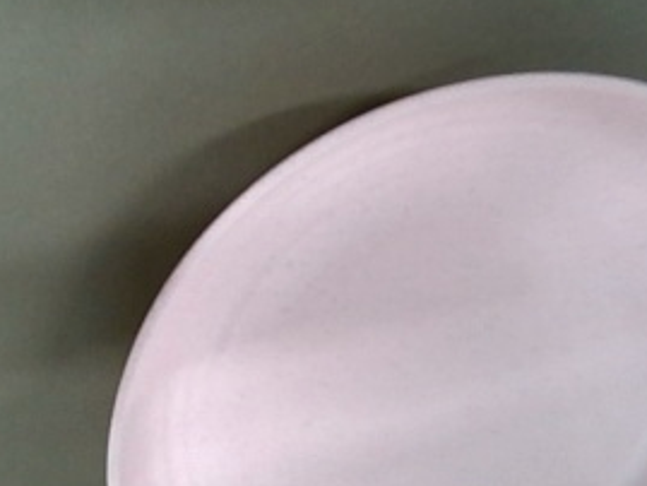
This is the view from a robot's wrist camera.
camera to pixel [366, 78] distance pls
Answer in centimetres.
23.1 centimetres

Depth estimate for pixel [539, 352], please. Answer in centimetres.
25.9 centimetres

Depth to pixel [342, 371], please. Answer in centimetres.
24.8 centimetres

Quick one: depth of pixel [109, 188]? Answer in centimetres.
22.7 centimetres

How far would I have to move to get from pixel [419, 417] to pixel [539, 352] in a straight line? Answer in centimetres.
3.7 centimetres

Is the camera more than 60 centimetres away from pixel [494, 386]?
No

